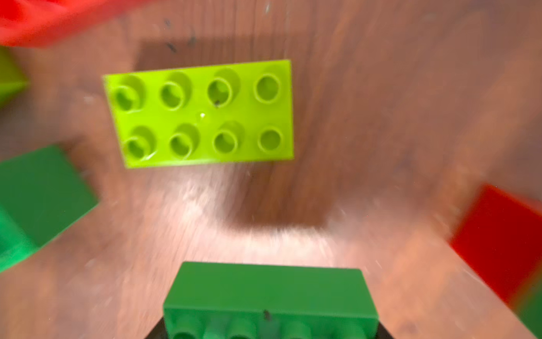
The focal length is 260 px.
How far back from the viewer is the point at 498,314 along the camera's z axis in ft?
0.47

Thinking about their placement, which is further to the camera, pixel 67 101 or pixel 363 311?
pixel 67 101

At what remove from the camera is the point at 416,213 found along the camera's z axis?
0.409 feet

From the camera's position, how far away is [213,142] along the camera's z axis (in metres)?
0.09

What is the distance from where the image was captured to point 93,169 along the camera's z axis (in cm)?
11.8

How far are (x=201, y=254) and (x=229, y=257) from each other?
0.046 feet

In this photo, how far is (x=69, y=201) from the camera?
10.8 centimetres

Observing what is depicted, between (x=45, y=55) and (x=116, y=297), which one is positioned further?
(x=116, y=297)

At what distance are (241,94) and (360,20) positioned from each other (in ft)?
0.17

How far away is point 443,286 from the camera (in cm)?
13.8

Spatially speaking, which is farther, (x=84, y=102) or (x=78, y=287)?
(x=78, y=287)

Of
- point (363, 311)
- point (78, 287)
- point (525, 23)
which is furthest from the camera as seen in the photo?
point (78, 287)

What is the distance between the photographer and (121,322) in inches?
5.80

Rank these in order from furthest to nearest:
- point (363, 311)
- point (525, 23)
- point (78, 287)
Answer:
point (78, 287) > point (525, 23) > point (363, 311)

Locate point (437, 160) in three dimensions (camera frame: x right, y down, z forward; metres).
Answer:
(0.074, -0.004, 0.117)

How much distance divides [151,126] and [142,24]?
38 millimetres

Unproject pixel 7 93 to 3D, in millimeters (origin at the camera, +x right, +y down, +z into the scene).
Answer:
(-105, -28, 103)

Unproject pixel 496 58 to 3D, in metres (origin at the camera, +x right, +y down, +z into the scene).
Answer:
(0.088, -0.040, 0.104)

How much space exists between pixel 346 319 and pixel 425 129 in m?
0.08

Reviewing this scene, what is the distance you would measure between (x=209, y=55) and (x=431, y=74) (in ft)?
0.29

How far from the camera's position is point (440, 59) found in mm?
104

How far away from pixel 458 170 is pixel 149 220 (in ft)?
0.48

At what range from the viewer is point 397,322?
0.15 m
